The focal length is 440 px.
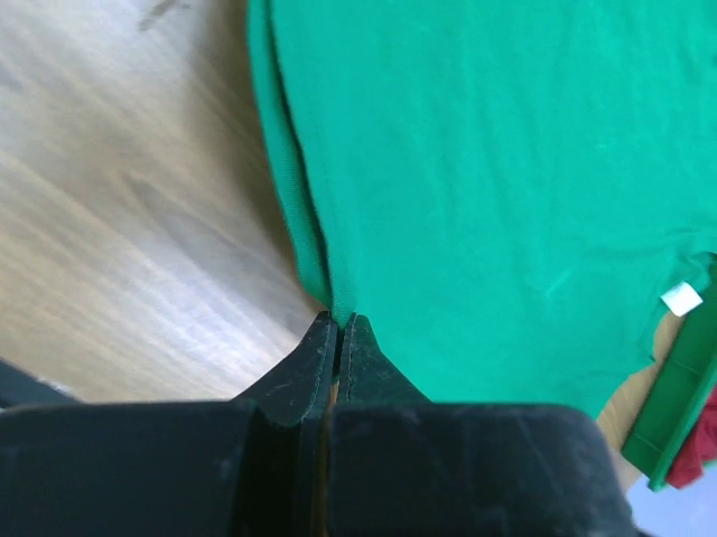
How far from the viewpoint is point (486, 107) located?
29.0cm

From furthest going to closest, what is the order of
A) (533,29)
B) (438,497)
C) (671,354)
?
(671,354) > (533,29) > (438,497)

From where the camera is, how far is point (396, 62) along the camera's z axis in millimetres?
247

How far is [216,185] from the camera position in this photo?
229 millimetres

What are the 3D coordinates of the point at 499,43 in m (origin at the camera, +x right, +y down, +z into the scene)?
(0.087, -0.147, 0.276)

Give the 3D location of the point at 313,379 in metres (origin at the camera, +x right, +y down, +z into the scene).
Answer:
(-0.010, 0.021, 0.089)

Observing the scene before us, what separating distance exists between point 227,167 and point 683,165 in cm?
44.4

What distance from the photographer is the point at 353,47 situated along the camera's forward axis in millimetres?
233

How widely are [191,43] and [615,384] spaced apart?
0.572 m

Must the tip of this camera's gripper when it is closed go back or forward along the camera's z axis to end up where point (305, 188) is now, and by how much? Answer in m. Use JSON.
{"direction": "forward", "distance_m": 0.076}

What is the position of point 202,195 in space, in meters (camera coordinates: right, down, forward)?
(-0.083, -0.041, 0.227)

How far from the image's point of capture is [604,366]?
1.660 ft

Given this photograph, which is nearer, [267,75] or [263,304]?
[267,75]

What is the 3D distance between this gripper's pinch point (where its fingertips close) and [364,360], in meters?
0.050

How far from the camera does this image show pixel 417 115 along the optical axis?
0.268 meters

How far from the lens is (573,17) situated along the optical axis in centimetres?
29.7

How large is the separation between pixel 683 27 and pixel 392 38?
0.282m

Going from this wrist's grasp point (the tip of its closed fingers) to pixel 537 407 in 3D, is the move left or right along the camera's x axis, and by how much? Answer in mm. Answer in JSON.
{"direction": "right", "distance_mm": 20}

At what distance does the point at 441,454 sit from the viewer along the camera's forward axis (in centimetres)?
3.1

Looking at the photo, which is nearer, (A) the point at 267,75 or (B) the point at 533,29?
(A) the point at 267,75

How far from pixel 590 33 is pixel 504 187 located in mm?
124

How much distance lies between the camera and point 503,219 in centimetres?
33.5

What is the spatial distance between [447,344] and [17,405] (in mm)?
281

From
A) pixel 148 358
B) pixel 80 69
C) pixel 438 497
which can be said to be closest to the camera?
pixel 438 497

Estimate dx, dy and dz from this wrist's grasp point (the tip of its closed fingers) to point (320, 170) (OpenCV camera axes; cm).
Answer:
(-1.6, -7.1, 8.3)

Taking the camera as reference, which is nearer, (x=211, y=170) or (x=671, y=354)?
(x=211, y=170)
